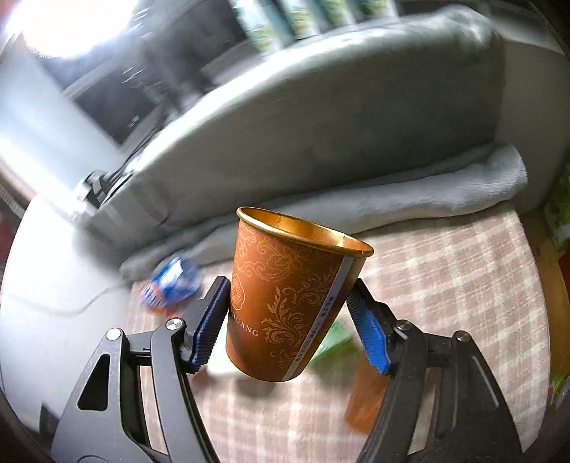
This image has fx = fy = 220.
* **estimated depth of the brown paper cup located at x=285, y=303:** 0.082 m
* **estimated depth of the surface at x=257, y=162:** 0.226 m
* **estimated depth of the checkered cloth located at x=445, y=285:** 0.177 m
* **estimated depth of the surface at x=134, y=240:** 0.410 m
